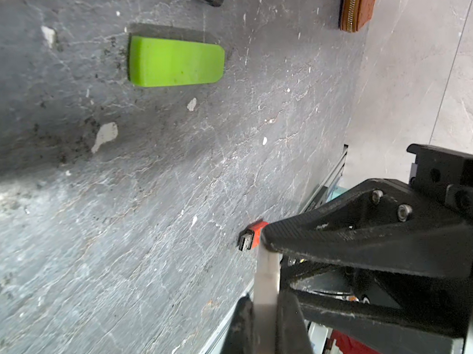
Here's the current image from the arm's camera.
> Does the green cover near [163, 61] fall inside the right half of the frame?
no
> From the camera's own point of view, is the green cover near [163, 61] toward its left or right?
left
